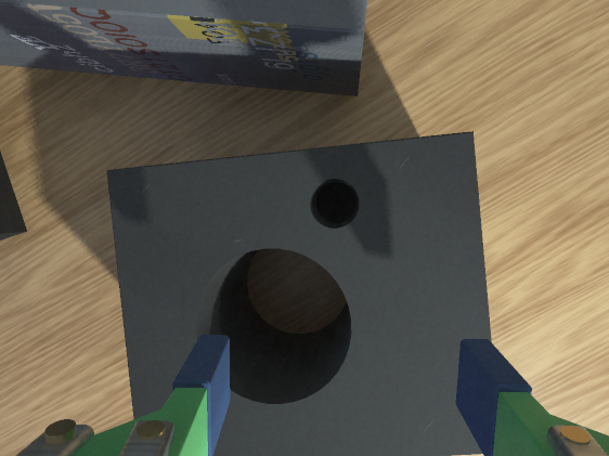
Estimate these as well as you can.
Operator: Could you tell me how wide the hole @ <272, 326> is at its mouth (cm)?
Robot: 5 centimetres
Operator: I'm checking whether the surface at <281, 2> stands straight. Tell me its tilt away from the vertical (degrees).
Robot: 90 degrees
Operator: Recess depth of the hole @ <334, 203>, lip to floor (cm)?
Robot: 3 centimetres
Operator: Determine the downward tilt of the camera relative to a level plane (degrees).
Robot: 83 degrees
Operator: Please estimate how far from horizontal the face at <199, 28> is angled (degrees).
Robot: 90 degrees
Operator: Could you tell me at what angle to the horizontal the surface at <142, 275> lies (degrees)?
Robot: 0 degrees
